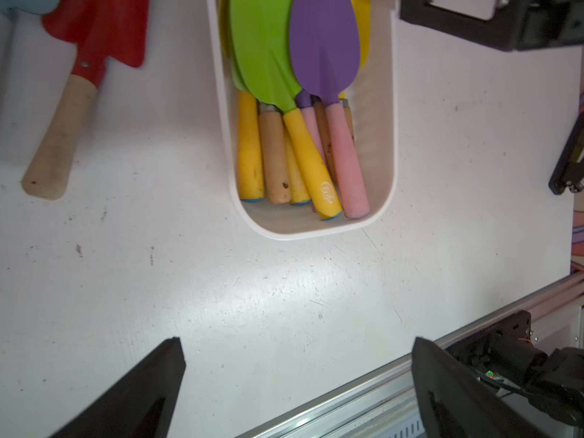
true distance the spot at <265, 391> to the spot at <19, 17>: 39 cm
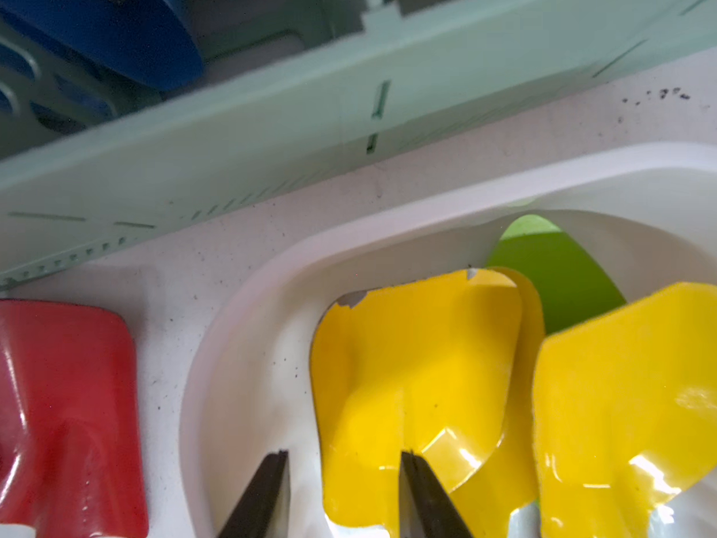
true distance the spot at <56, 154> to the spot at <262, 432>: 11 cm
